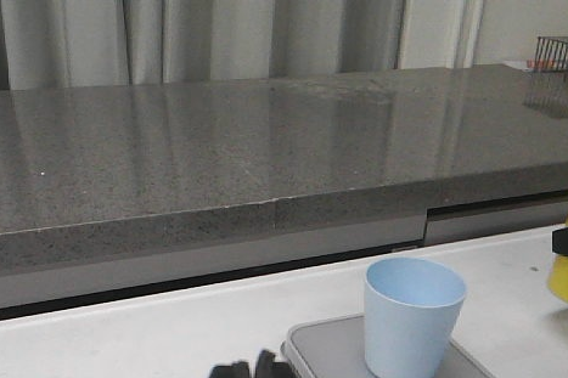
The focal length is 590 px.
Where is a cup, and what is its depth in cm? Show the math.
Position in the image: (415, 337)
Endpoints: (364, 320), (455, 320)
Apparent span = 455 − 364 = 91 px
True span ≈ 6.7 cm
Distance from the camera = focal length × true span ÷ apparent span = 590 × 6.7 ÷ 91 = 43.4 cm
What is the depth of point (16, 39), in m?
1.036
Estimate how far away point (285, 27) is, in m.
1.244
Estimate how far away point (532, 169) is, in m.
0.769
